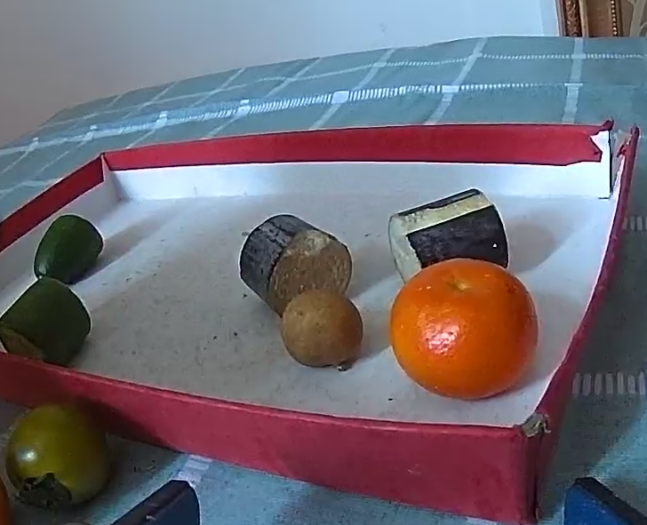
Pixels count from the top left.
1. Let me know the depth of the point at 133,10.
Roughly 91.8 cm
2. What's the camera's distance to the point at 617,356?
Roughly 19.7 cm
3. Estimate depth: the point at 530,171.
Roughly 29.5 cm
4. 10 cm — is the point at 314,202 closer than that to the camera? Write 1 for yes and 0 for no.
0
